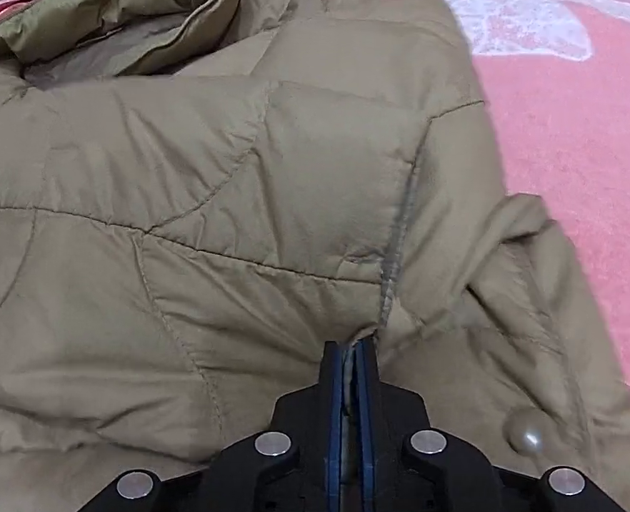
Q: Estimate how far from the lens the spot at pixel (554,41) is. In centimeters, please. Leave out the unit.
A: 22.0
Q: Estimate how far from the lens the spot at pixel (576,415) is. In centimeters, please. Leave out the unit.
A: 9.5
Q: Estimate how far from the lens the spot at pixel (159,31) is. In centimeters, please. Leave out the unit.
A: 26.9
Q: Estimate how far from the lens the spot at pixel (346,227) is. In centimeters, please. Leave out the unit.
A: 12.2
